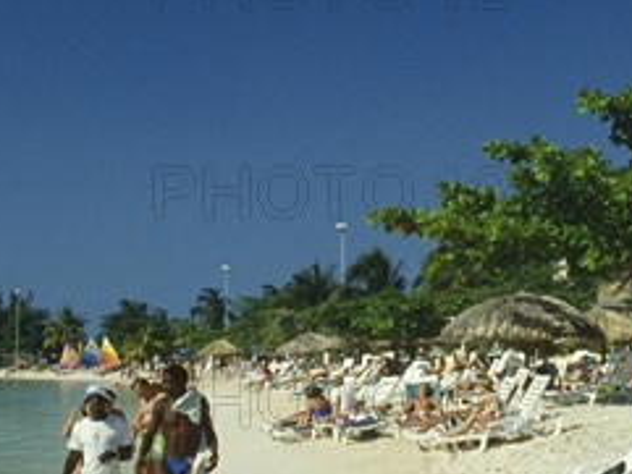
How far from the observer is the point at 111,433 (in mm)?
7105

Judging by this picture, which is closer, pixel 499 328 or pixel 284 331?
pixel 499 328

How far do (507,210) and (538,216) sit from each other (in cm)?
49

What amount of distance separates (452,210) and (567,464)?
19.9 ft

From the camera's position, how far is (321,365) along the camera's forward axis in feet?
163

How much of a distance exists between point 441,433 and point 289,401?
63.6 feet

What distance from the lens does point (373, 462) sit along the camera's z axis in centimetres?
1338

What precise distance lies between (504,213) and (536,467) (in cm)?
541

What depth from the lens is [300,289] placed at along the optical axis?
69.4 metres

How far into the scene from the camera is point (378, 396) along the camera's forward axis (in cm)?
1971

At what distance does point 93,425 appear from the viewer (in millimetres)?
7109

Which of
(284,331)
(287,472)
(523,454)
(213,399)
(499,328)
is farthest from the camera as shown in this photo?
(284,331)

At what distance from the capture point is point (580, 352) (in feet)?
106

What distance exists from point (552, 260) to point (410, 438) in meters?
3.47

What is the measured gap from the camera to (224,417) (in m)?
28.2

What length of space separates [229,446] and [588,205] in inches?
317

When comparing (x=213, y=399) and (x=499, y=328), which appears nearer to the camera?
(x=499, y=328)

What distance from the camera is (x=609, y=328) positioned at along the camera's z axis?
24.0 meters

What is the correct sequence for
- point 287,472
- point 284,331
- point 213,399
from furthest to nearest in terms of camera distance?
point 284,331 > point 213,399 > point 287,472

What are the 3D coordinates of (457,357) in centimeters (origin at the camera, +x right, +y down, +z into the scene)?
(366, 311, 2565)

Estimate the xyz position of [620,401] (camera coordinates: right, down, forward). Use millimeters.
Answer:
(4925, 2680, 15912)

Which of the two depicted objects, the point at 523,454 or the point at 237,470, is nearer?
the point at 523,454

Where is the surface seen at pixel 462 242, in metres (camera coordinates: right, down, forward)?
(2.32, 0.09, 15.70)
